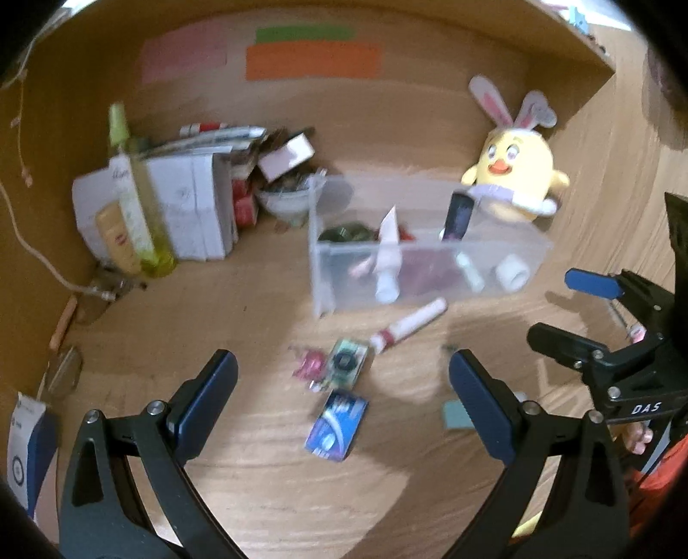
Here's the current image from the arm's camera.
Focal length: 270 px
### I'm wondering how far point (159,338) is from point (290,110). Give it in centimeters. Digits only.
35.9

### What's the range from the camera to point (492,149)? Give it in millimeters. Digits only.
363

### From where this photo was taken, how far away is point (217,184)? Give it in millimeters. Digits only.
259

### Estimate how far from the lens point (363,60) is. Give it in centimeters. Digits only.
30.7

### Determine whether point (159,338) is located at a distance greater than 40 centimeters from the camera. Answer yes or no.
No

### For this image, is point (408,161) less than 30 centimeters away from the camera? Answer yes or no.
No

